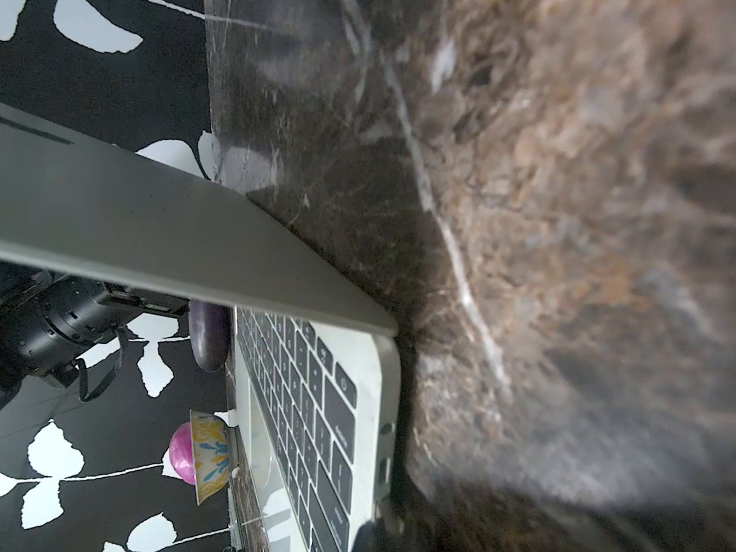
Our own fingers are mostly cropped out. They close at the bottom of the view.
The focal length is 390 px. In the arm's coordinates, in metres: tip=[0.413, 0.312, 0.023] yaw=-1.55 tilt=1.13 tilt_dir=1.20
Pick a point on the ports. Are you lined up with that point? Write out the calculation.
Ports: at (383, 470)
Where the gripper would land, going straight down: (423, 526)
Offset right in the picture ≈ -0.009 m
Offset up in the picture ≈ 0.011 m
Picture right, in the arm's axes = (cos(yaw), sin(yaw)) = (cos(-1.55), sin(-1.55)) = (0.021, -1.000)
Picture up, in the arm's axes = (-sin(yaw), cos(yaw)) = (1.000, 0.021)
Move = offset right × picture right + offset up × picture up = -0.009 × (0.021, -1.000) + 0.011 × (1.000, 0.021) = (0.011, 0.009) m
Goal = tip + move = (0.413, 0.312) + (0.011, 0.009) = (0.424, 0.321) m
Length of the move = √(0.011² + 0.009²) = 0.014 m
Lined up (within 0.02 m)? 0.014 < 0.02, so yes
